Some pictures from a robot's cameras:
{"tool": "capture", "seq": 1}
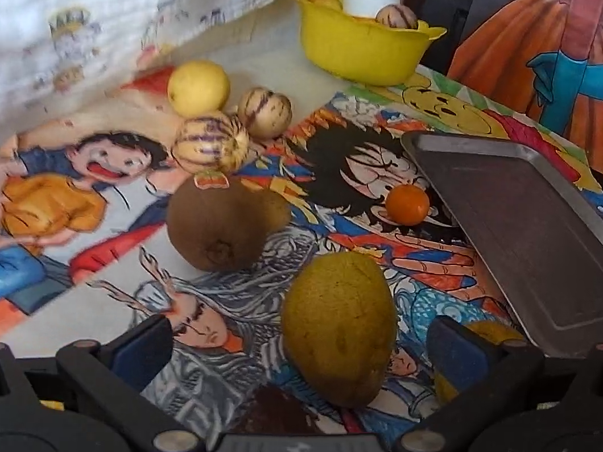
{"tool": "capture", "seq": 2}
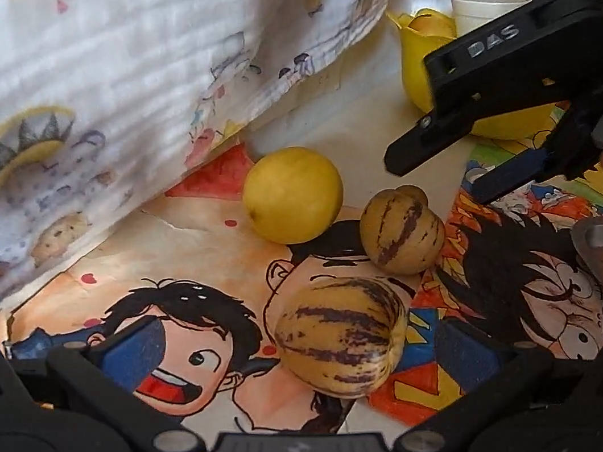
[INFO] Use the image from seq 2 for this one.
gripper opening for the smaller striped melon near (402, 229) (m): 0.04
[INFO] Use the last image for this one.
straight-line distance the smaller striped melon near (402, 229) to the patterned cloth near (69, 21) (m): 0.18
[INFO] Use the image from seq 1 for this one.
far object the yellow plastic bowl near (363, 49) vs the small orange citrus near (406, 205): yellow plastic bowl
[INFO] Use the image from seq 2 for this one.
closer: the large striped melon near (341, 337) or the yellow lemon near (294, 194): large striped melon
